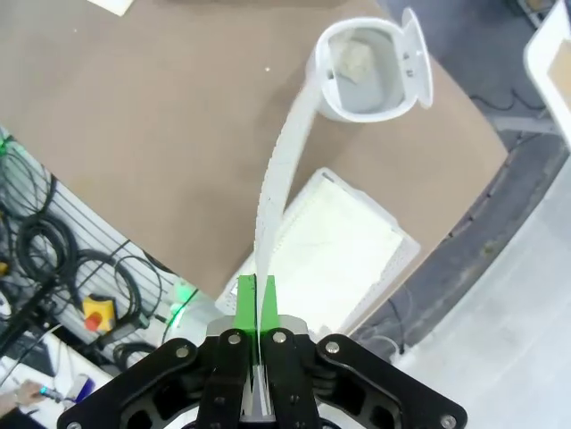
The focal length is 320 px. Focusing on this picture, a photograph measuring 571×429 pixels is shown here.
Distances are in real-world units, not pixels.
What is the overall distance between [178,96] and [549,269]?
1717mm

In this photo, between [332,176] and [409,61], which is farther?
[332,176]

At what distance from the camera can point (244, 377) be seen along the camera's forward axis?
8.7cm

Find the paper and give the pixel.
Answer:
(280, 162)

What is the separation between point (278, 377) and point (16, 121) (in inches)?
27.79

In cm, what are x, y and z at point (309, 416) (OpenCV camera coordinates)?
(0.6, 4.9, 7.3)

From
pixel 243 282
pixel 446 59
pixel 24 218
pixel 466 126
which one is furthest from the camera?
pixel 446 59

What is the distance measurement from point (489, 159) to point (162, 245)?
63.7 centimetres

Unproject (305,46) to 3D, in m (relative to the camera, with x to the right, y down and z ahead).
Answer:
(0.031, -0.279, 0.465)

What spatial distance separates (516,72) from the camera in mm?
1285

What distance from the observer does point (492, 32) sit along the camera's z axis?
48.24 inches

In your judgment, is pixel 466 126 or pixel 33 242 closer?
pixel 466 126

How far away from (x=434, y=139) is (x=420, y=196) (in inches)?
4.11

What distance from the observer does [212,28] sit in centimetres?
44.8

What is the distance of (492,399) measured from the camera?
1.082m

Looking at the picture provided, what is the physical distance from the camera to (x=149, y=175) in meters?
0.519

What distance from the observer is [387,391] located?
0.081 metres

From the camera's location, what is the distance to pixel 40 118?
0.471 m

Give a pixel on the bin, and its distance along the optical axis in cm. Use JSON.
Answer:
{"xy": [366, 77], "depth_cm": 45.7}
